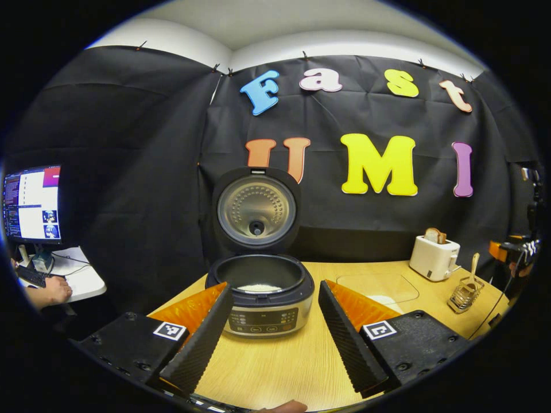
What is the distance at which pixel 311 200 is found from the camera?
0.734 m

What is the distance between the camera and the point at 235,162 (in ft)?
2.766

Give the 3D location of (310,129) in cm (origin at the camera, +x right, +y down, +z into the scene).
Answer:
(15.7, -39.5, 74.2)

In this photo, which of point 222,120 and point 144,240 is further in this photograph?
point 222,120

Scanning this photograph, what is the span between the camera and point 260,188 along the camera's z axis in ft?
1.333

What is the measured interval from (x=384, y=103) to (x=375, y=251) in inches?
29.59

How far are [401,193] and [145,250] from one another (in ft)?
3.797

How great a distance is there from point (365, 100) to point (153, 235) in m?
1.214

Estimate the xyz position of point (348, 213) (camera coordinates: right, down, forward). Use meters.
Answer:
(0.292, 0.030, 0.686)

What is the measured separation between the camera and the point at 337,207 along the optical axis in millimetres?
701

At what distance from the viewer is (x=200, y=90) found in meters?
0.820

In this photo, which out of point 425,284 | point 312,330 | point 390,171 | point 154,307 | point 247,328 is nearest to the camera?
point 247,328

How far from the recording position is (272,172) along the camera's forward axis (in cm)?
38.2

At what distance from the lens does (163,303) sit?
27.99 inches

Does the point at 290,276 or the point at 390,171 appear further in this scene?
the point at 390,171

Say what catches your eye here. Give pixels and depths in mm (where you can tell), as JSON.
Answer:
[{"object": "monitor", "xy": [31, 202]}, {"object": "holder", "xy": [464, 293]}, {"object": "rice cooker", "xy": [259, 301], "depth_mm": 239}]

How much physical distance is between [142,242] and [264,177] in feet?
2.350

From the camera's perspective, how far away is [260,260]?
40.8 cm
